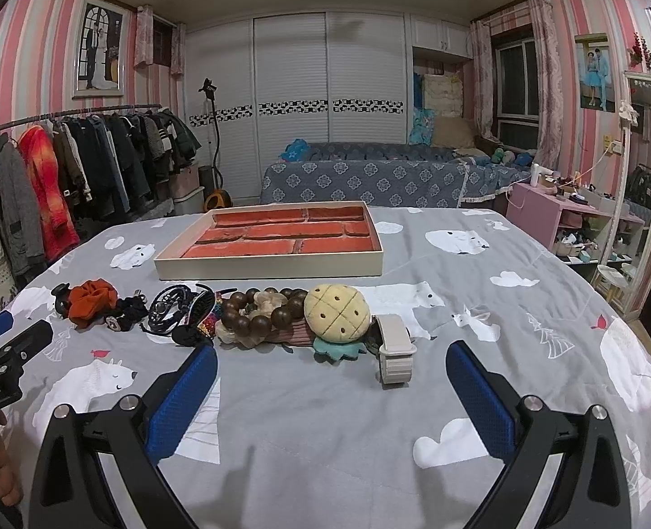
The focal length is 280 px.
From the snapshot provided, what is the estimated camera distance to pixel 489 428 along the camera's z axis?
2.47 inches

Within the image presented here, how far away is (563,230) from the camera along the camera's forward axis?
1.30m

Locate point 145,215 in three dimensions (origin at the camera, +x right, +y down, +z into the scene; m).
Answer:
(-1.524, -0.413, 1.988)

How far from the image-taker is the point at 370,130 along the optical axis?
3.25m

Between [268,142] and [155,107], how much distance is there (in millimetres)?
1581

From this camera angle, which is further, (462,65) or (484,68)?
(462,65)

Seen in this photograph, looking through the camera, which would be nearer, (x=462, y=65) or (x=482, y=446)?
(x=482, y=446)

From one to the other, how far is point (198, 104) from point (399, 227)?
371.2 centimetres

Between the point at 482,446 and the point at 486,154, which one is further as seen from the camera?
the point at 486,154

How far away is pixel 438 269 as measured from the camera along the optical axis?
0.35 m

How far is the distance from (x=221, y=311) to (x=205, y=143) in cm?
372.6

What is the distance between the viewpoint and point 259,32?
2.56 m

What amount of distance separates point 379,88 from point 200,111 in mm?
2342

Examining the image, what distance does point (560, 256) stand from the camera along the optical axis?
1369 mm

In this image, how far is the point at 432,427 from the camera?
0.528 ft

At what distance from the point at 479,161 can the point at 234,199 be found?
3013 millimetres

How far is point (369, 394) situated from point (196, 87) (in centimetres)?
402.7

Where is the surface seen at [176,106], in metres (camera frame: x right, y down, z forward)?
(-1.983, -2.096, 2.883)

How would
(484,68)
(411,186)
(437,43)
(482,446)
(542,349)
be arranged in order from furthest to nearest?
(437,43) > (484,68) > (411,186) > (542,349) > (482,446)

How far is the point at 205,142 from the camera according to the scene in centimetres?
323.5

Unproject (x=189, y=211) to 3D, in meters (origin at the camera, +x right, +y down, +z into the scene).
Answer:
(-1.511, -0.594, 2.794)

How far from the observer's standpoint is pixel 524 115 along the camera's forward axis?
2.17 m

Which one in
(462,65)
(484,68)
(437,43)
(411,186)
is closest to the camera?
(411,186)
